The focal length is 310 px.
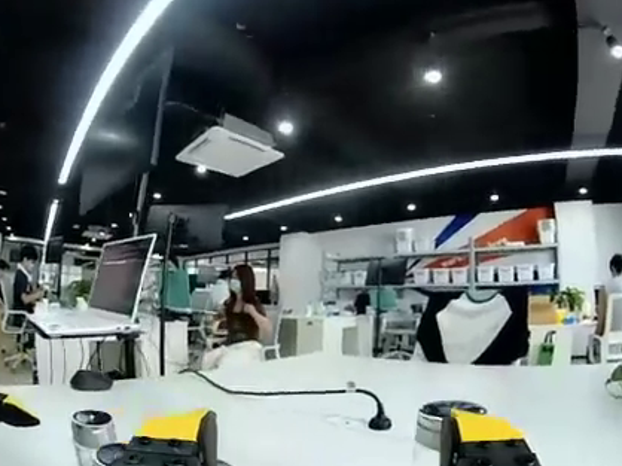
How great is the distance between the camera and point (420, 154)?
390.7cm

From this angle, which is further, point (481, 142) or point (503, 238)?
point (503, 238)

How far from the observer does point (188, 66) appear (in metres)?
2.519

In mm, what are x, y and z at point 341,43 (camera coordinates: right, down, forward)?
(230, -1616, 2319)

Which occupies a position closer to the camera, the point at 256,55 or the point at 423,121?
the point at 256,55

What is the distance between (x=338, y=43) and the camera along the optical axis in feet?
7.617

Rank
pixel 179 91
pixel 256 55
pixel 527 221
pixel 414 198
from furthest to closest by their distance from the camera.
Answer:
pixel 414 198, pixel 527 221, pixel 179 91, pixel 256 55

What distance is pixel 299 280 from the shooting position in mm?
5805

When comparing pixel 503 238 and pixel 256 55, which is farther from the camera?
pixel 503 238

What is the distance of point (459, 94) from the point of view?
8.798 ft

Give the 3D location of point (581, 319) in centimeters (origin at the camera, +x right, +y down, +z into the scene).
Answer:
(228.6, 64.7, 186.1)

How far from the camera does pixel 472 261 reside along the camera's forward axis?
4.312 m

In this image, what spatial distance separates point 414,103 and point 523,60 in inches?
49.08

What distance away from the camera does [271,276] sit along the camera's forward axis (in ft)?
19.881

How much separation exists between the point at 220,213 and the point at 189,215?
0.716 feet

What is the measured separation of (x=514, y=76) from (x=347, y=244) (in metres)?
4.157

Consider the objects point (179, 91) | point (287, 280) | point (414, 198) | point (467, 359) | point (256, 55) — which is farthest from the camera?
point (287, 280)

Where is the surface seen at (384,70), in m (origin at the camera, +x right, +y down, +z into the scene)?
(0.645, -1.513, 2.573)

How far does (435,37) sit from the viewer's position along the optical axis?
2.064 metres

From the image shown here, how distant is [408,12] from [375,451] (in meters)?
2.591

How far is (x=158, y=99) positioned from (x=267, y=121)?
2956 millimetres

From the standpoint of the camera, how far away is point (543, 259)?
145.69 inches

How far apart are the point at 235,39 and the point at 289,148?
6.004ft
